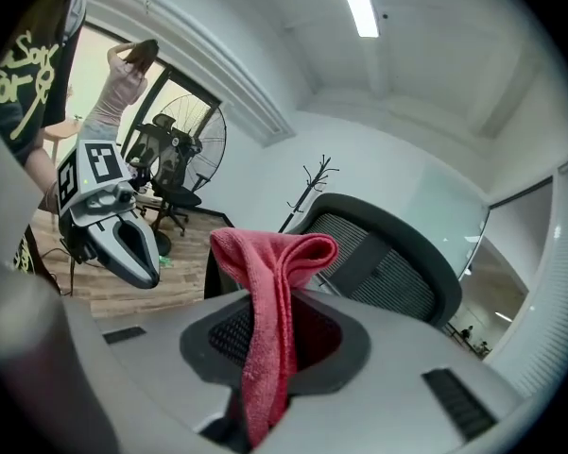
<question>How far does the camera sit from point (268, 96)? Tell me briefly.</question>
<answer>Roughly 1.4 metres.</answer>
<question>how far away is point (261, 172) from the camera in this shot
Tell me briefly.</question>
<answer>Somewhere near 2.4 metres.</answer>
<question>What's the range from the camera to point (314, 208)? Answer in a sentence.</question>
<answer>It's roughly 0.3 metres from the lens.</answer>
